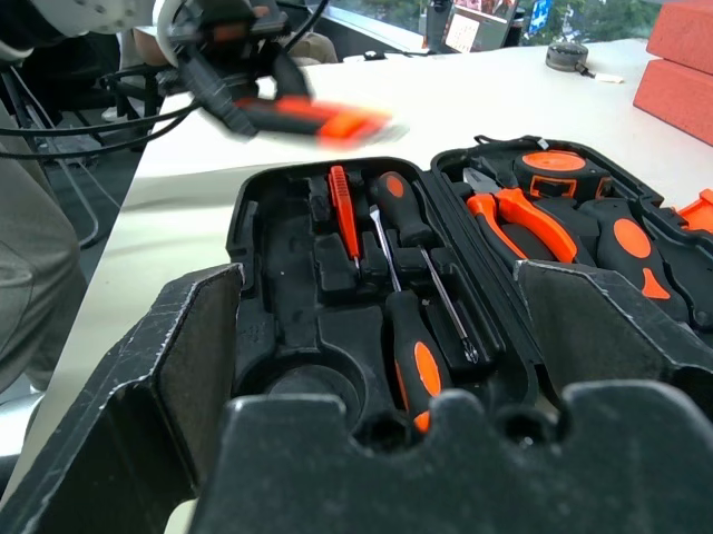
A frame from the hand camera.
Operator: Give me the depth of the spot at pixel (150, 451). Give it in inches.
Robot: Its depth is about 2.4 in.
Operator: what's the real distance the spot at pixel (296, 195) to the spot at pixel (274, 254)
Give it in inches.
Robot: Looks like 2.7 in.
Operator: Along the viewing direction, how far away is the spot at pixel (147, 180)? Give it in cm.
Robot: The camera is 39.4 cm from the spot at pixel (147, 180).
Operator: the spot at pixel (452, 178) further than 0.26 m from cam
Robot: yes
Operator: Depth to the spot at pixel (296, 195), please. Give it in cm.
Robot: 34.2 cm, roughly.
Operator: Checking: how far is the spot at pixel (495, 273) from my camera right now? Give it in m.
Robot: About 0.243 m.
